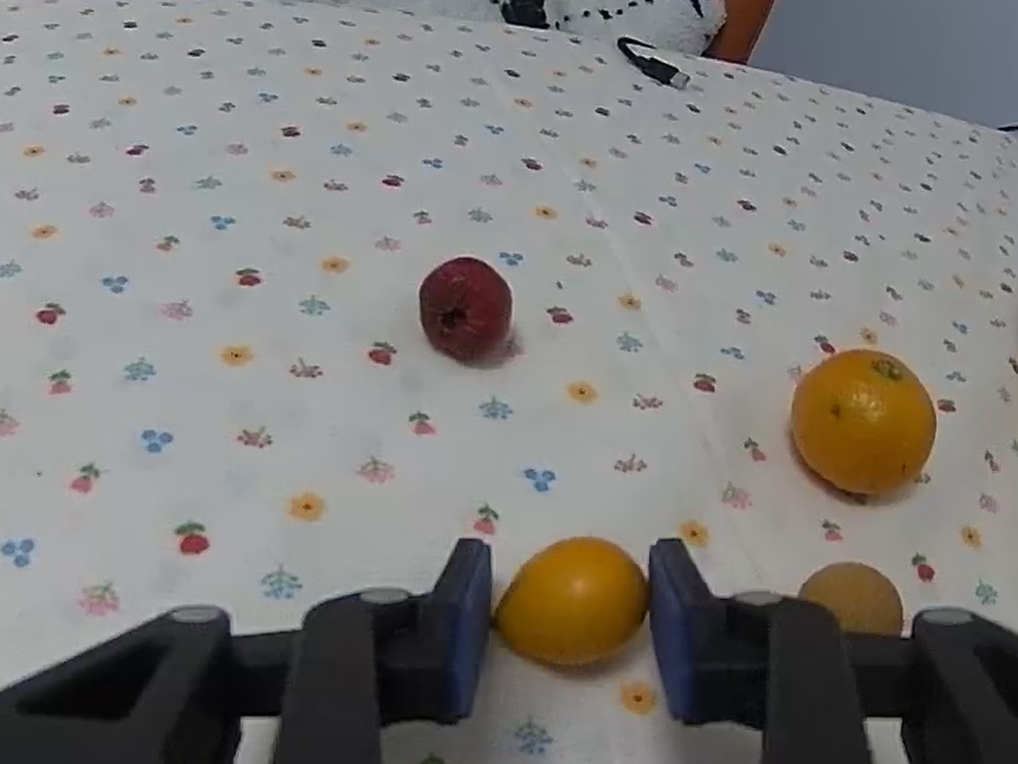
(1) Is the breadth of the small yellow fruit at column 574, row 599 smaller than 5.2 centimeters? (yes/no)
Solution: yes
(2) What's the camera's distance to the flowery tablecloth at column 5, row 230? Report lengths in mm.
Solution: 215 millimeters
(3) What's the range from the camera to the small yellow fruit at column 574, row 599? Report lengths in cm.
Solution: 15.6 centimeters
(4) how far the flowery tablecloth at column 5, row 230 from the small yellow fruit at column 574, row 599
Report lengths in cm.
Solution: 19.7 centimeters
